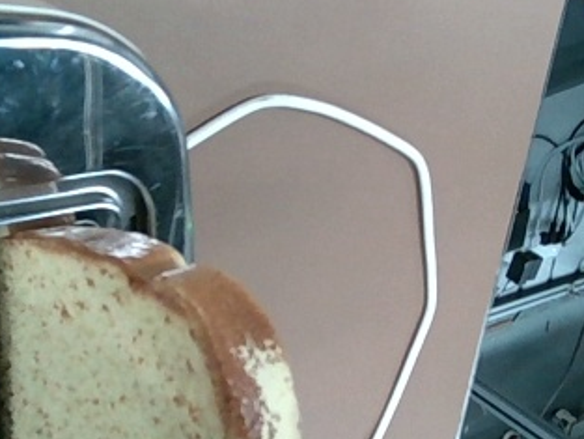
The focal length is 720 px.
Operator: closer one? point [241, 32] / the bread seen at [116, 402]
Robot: the bread seen at [116, 402]
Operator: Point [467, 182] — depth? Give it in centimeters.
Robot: Maybe 57.5 cm.
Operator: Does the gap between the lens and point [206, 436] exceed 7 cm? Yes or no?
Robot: yes
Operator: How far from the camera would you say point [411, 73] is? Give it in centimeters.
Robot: Estimated at 50.2 cm.
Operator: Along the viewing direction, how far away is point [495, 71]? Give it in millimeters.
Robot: Estimated at 547 mm.
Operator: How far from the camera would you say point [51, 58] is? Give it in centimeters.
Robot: Its depth is about 18.1 cm.
